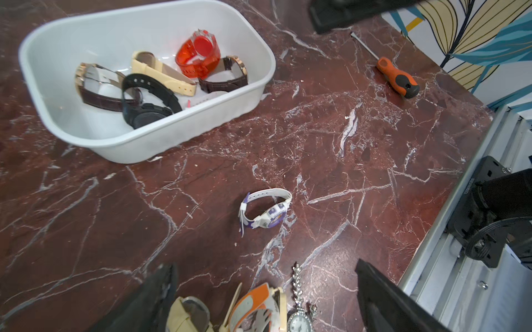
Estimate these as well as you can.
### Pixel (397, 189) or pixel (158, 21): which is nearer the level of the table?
It's pixel (397, 189).

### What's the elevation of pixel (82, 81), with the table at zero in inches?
It's 1.5 in up.

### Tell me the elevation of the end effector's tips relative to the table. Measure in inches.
I'd estimate 4.8 in.

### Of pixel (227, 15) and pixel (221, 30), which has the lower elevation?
Pixel (221, 30) is lower.

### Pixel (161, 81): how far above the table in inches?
It's 1.0 in up.

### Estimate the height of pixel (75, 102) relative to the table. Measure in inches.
It's 0.8 in up.

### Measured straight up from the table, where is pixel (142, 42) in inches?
It's 1.3 in up.

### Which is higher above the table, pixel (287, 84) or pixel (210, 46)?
It's pixel (210, 46).

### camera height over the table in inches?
It's 9.0 in up.

